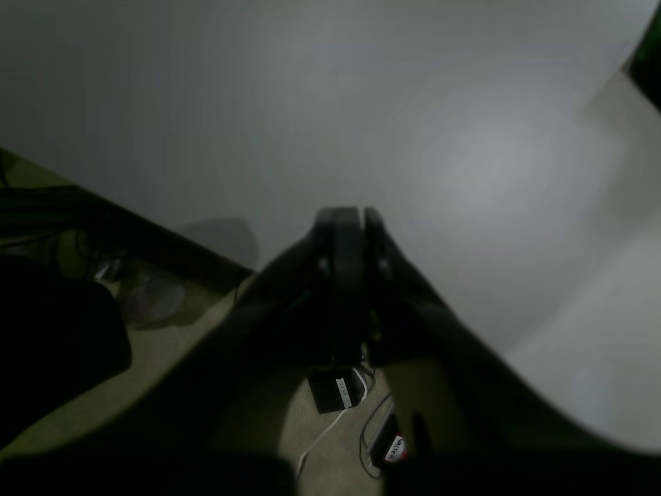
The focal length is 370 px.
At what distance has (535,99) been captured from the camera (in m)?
0.186

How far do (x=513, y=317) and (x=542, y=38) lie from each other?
0.143 m

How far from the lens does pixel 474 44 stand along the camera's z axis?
0.184 m

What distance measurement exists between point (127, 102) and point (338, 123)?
0.102 metres

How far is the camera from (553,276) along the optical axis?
0.635 feet

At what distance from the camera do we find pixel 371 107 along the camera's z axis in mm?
186

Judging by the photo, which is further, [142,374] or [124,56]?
[142,374]

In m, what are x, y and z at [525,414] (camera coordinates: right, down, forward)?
(0.029, 0.025, 0.054)

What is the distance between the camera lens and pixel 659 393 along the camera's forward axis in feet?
0.658

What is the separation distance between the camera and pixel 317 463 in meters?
1.020

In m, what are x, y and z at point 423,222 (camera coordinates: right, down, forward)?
(0.048, -0.013, 0.191)

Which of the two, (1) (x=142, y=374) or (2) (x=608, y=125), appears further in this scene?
(1) (x=142, y=374)

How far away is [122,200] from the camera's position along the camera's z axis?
187 millimetres

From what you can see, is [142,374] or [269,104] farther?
[142,374]

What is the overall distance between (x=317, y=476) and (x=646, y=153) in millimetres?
1094

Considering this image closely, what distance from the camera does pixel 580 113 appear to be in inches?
7.36

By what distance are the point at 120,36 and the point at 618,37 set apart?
0.246 meters

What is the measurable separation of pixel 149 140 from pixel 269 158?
58 mm

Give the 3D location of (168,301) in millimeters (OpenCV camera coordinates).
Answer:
(-368, 122, 865)

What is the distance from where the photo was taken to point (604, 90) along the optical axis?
186mm

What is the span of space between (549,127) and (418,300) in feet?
0.530
